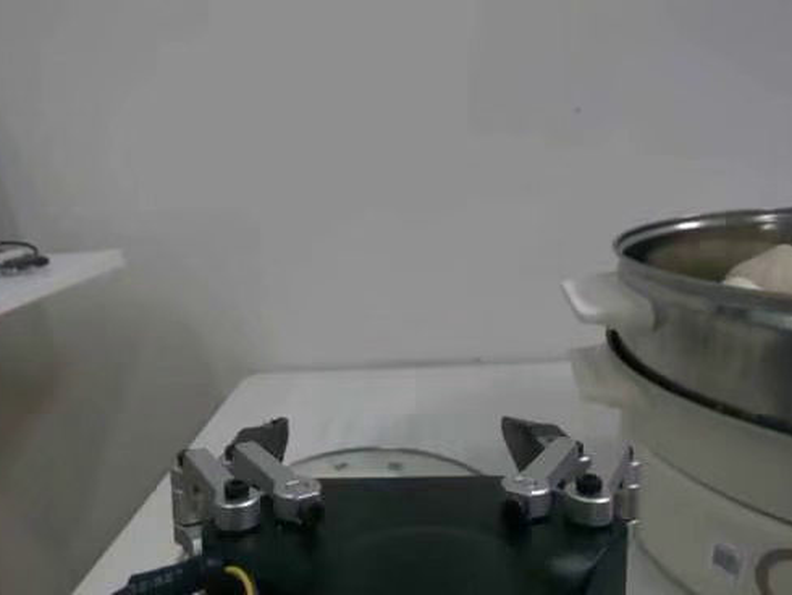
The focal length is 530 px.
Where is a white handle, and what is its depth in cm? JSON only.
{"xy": [606, 304], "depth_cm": 34.5}
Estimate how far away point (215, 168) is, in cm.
72.0
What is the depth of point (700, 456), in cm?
31.5
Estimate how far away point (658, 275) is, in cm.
31.7
